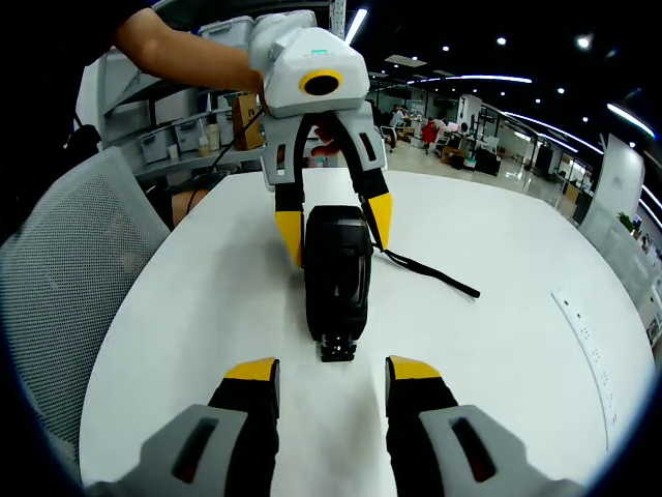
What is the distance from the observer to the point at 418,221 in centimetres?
32.9

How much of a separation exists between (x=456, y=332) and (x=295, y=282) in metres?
0.164

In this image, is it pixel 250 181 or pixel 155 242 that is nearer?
pixel 155 242

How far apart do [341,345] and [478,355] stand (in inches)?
4.92

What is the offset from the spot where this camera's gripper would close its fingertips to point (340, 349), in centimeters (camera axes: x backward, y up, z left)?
(-1.8, -0.3, 0.1)

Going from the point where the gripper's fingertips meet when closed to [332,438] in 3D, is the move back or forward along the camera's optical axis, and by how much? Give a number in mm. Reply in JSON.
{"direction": "back", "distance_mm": 20}

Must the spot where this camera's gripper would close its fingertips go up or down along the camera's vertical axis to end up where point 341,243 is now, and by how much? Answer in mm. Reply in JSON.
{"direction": "up", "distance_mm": 70}

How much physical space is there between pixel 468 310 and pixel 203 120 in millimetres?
1400

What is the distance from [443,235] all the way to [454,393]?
0.758 feet

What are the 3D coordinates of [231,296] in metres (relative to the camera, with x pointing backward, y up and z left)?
(-0.196, -0.040, 0.104)

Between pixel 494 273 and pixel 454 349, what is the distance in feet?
0.473

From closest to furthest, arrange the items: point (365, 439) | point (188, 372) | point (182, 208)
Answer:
point (365, 439) < point (188, 372) < point (182, 208)

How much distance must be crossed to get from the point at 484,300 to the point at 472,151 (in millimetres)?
5095

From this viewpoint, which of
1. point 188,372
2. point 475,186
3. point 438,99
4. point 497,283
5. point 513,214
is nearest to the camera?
point 188,372

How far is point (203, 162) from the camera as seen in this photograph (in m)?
0.851

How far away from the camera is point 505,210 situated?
0.418 metres

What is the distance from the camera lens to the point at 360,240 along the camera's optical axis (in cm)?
13.7

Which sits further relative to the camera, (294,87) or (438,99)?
(438,99)

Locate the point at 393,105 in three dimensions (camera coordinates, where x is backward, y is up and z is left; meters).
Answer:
(-4.779, 4.107, -1.532)

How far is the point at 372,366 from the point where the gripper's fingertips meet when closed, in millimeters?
40

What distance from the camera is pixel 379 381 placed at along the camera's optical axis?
140 millimetres

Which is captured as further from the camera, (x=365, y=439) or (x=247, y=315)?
(x=247, y=315)

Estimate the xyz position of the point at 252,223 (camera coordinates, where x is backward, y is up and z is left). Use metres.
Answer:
(-0.305, 0.049, 0.124)

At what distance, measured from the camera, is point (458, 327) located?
175 millimetres

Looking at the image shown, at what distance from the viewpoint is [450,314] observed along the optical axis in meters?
0.188

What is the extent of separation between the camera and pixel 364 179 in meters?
0.172

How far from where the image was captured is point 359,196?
0.589ft
